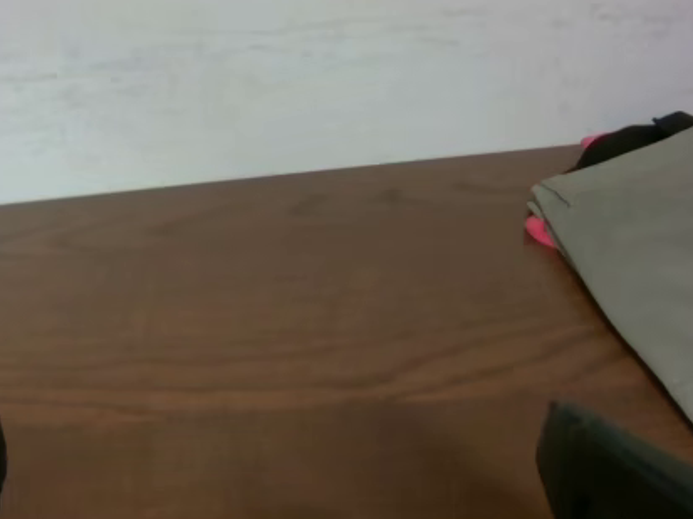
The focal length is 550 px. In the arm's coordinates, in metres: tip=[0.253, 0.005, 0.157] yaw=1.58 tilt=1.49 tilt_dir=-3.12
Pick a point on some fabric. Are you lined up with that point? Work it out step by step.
Fabric: pixel (680, 225)
Spot straight below the gripper: below the image
Offset right in the image: about 0.284 m
Offset up in the image: about 0.289 m
Image right, in the arm's axes = (cos(yaw), sin(yaw)) = (cos(1.58), sin(1.58)) = (-0.009, 1.000)
Image up, in the arm's axes = (-sin(yaw), cos(yaw)) = (-1.000, -0.009)
Move = offset right * image right + offset up * image up = 0.284 * (-0.009, 1.000) + 0.289 * (-1.000, -0.009) = (-0.292, 0.281) m
Goal = tip + move = (0.253, 0.005) + (-0.292, 0.281) = (-0.039, 0.286) m
Distance to move = sqrt((-0.292)^2 + 0.281^2) = 0.405 m
Lined up (within 0.02 m)? 0.405 >= 0.02, so no
